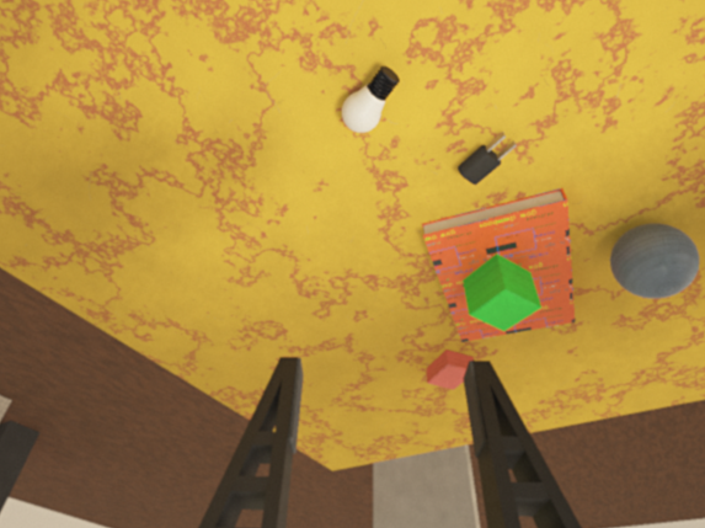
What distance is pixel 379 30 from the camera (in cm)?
31.8

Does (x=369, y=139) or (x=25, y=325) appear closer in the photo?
(x=369, y=139)

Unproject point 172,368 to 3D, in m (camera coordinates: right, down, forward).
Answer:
(-0.247, 0.144, 0.647)

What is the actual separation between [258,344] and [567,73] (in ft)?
1.455

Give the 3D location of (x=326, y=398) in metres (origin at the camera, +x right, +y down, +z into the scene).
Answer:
(-0.039, 0.198, 0.696)

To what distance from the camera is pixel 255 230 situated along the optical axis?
1.491ft

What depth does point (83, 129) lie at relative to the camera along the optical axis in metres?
0.379

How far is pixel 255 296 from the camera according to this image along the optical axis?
527mm

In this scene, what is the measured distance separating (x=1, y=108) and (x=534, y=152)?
42.2 cm

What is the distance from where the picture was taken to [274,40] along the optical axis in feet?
1.064

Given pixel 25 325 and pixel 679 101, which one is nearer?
pixel 679 101

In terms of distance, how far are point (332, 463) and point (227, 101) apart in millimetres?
723

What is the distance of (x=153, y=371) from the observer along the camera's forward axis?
7.517 ft

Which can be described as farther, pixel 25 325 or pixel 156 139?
pixel 25 325

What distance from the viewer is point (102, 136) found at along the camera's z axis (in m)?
0.382

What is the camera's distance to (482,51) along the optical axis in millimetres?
326

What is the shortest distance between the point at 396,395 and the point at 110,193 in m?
0.460
